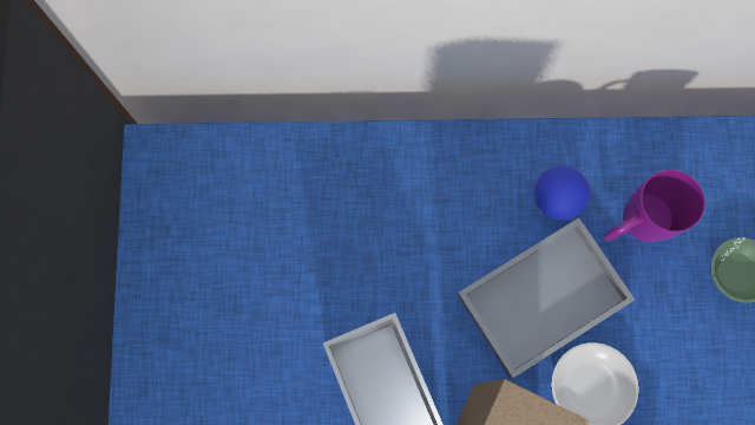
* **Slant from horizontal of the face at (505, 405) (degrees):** 0
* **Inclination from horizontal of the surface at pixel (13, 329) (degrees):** 90
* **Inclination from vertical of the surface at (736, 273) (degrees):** 90
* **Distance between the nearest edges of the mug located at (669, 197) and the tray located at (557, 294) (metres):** 0.01
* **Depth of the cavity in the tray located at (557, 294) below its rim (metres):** 0.02
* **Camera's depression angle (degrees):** 77
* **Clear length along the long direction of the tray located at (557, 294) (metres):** 0.16
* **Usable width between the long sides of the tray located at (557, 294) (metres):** 0.11
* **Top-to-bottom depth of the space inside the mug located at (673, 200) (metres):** 0.09
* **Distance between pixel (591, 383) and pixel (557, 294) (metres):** 0.11
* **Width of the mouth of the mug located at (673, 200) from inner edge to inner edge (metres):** 0.07
